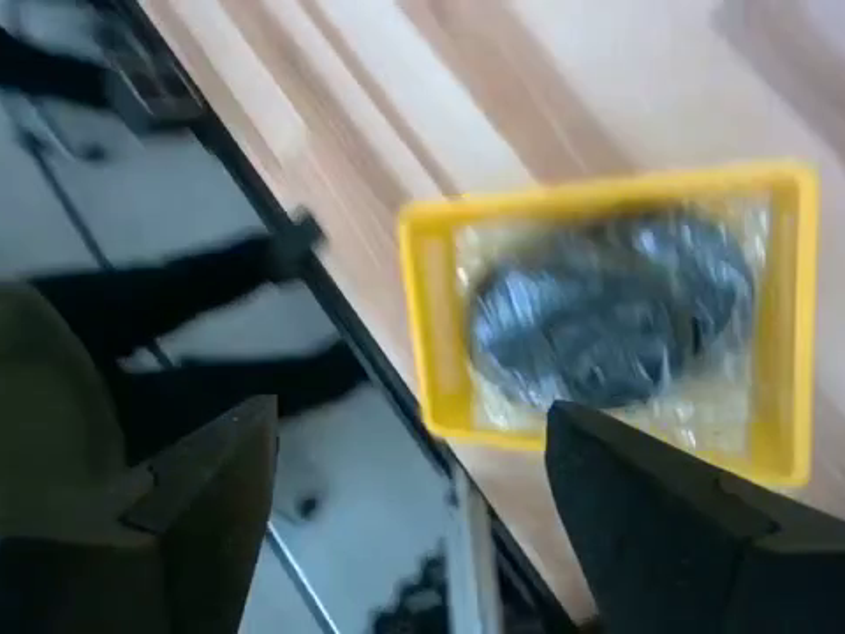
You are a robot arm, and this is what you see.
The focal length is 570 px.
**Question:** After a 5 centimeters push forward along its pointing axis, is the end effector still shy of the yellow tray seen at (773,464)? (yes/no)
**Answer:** yes

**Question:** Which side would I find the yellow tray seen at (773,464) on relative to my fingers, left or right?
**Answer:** right

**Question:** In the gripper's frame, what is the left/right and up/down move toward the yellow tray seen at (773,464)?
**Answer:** right: 13.9 centimeters; down: 6.4 centimeters

